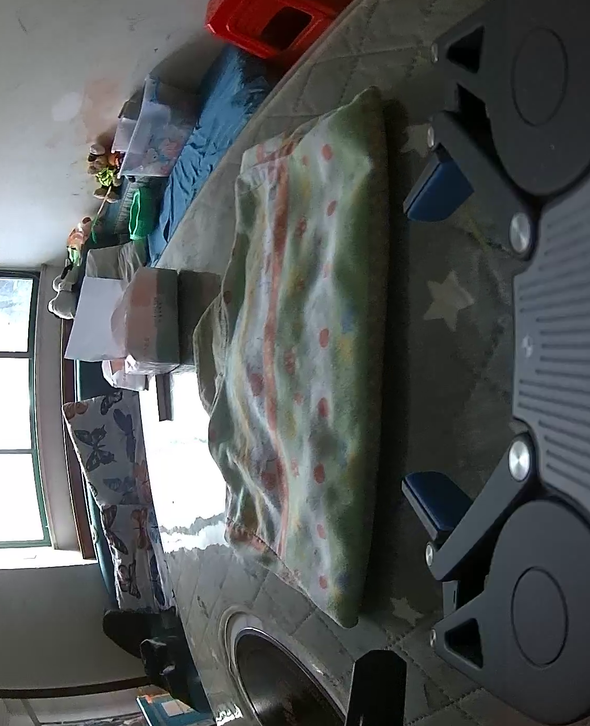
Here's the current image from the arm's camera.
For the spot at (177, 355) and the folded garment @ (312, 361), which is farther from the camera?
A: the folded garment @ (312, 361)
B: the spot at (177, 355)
B: the spot at (177, 355)

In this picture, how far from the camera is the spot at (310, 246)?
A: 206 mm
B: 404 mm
A: 206 mm

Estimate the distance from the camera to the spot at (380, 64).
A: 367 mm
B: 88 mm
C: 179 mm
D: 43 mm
C: 179 mm

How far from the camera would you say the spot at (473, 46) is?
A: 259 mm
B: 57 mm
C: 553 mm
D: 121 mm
B: 57 mm

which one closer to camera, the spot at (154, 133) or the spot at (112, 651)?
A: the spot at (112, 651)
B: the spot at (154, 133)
B: the spot at (154, 133)

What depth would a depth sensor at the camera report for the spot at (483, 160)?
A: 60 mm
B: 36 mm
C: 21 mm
A: 60 mm

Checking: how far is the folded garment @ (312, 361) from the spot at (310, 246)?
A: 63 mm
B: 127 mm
A: 63 mm

